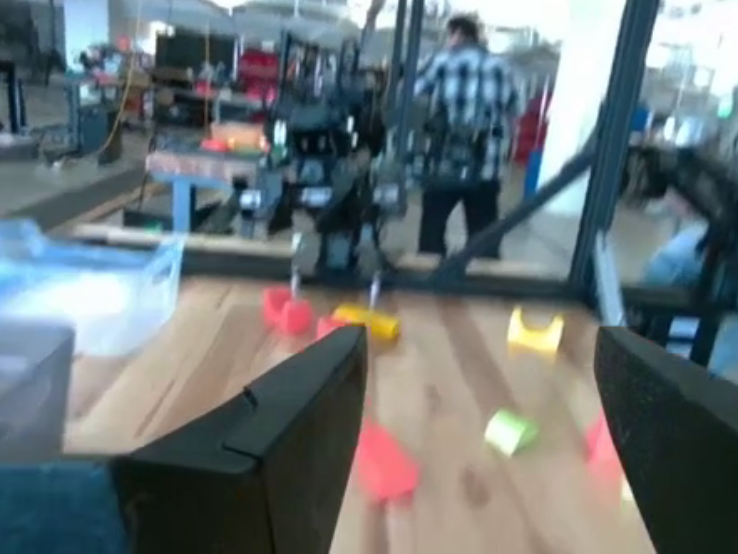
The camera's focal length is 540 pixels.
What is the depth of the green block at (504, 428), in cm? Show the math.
Physical size: about 3.6 cm
Opposite edges: (490, 419), (528, 444)
Size in pixels = sqrt((528 - 490)^2 + (444 - 419)^2) = 45 px
Distance from the camera = focal length * physical size / size in pixels = 540 * 3.6 / 45 = 43.2 cm
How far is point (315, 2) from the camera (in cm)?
355.4
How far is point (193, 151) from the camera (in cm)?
168.5
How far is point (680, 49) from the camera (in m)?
3.594
